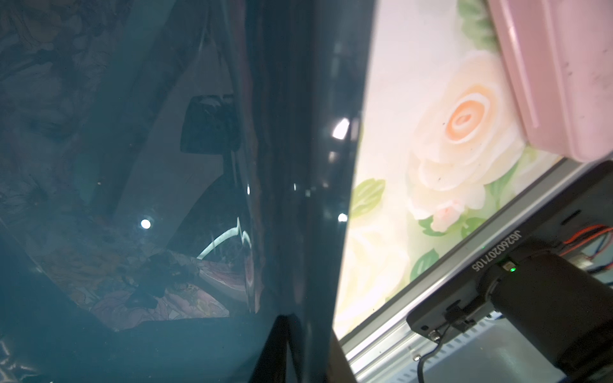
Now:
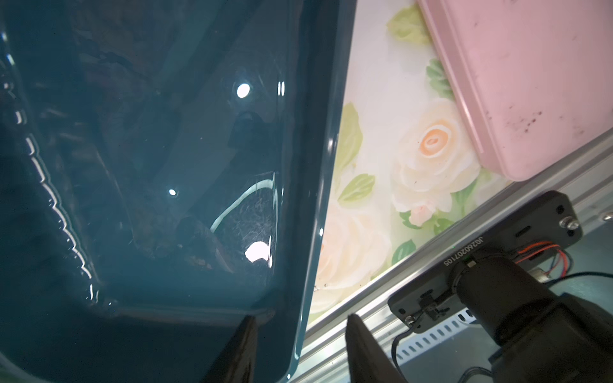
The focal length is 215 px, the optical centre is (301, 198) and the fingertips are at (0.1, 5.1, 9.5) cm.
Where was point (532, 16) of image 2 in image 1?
out of view
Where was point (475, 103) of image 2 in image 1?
[548, 52]
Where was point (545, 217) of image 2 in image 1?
[599, 196]
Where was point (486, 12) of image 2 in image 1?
out of view
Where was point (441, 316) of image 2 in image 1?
[471, 325]
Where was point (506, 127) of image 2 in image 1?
[593, 84]
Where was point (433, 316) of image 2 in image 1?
[461, 328]
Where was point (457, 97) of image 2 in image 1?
[506, 46]
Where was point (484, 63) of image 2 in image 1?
out of view
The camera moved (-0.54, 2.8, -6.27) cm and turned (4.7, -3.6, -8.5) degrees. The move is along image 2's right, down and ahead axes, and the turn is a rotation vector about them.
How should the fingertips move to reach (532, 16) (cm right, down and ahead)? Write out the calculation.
In image 1: out of view, so can't triangulate
Depth ~ 12.8 cm
Right of the camera ~ 13.8 cm
Down from the camera ~ -10.2 cm
From the fingertips = (right, down, depth) - fingertips = (13.8, -10.2, 12.8) - (0.1, 5.1, 9.5) = (13.7, -15.3, 3.3) cm
Between the fingers? no
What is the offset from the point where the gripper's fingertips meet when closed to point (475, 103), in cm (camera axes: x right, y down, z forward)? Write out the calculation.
In image 1: (548, 52)
Lens distortion: small
With the camera's turn undone = (548, 52) rotated by (-4.7, 3.6, 8.5) degrees = (588, 105)
Parallax in x = 588 - 475 = 113 px
Pixels from centre = 588 - 301 = 287 px
Depth = (focal length * move right - pixels from centre * move ahead) / parallax = (215 * (-0.54) - 287 * (-6.27)) / 113 = (-116.1 - (-1799.49)) / 113 = 1683.39 / 113 = 14.9 cm
Right of the camera ~ 12.1 cm
Down from the camera ~ -6.2 cm
From the fingertips = (right, down, depth) - fingertips = (12.1, -6.2, 14.9) - (0.1, 5.1, 9.5) = (12.0, -11.3, 5.4) cm
Between the fingers? no
